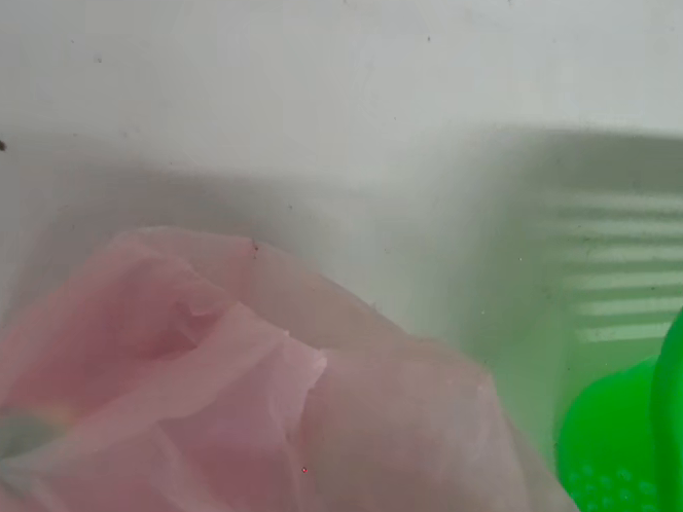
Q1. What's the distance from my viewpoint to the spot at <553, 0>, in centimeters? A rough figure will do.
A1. 38 cm

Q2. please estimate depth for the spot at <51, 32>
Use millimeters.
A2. 265 mm

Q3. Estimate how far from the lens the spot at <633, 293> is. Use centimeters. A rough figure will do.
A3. 36 cm

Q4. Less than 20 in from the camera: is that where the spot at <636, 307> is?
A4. yes

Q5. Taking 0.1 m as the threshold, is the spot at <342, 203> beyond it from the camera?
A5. yes

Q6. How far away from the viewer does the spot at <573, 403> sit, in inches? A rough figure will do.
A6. 13 in

